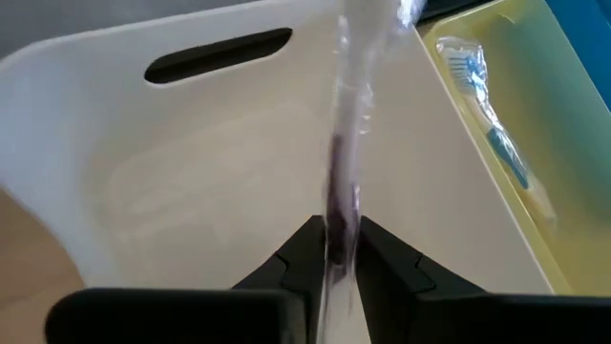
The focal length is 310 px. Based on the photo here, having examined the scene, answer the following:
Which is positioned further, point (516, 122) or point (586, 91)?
point (516, 122)

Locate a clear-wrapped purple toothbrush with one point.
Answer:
(347, 162)

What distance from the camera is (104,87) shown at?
0.289ft

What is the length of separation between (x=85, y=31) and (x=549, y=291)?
23.5cm

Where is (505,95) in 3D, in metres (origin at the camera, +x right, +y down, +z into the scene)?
(0.159, -0.064, 0.247)

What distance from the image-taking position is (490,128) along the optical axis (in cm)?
18.7

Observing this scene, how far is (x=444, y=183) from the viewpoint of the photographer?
135 mm

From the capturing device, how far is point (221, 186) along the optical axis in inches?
6.02

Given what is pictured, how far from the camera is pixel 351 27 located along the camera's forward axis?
123 mm

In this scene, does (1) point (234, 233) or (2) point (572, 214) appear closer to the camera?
(1) point (234, 233)

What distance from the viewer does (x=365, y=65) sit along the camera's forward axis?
0.133m

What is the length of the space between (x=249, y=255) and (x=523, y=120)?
23.5 cm

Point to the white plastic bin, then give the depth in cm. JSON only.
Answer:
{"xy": [191, 182], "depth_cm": 14.7}

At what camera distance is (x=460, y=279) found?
0.063 meters

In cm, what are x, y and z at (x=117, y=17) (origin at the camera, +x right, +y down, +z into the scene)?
(-9.7, -8.0, 15.6)

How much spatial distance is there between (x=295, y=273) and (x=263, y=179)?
101 millimetres

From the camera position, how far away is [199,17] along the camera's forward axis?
0.090 metres

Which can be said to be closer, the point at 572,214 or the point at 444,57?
the point at 444,57

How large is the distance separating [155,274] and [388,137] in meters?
0.121
